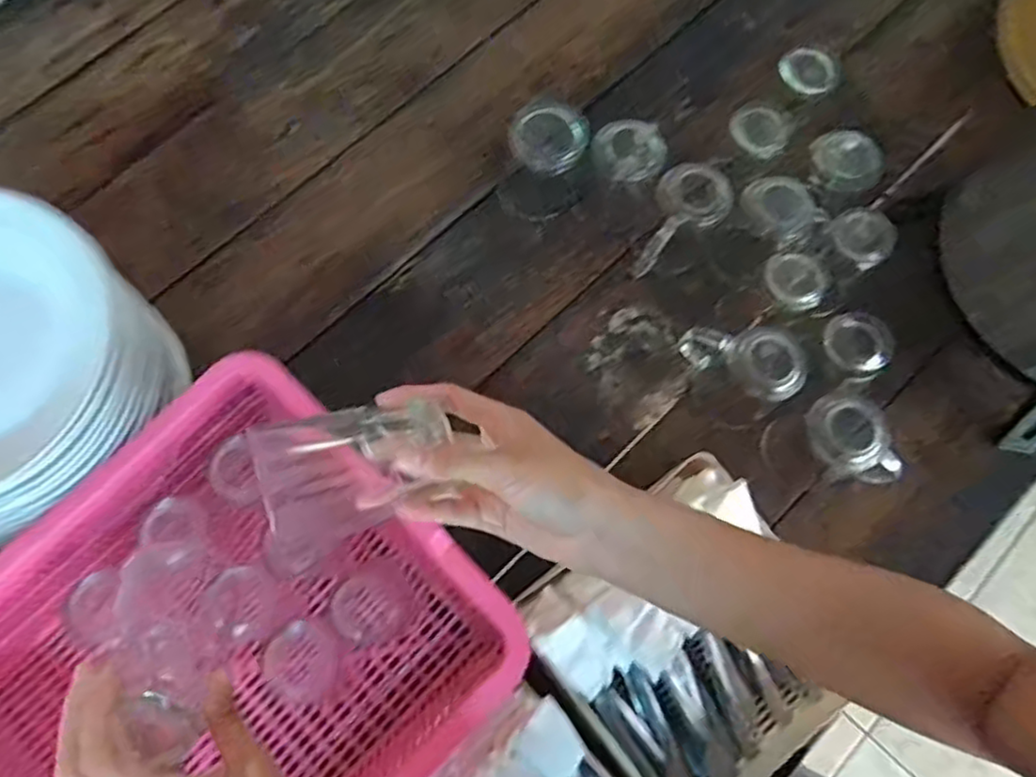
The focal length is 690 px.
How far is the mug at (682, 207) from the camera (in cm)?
62.2
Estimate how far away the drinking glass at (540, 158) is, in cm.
63.5
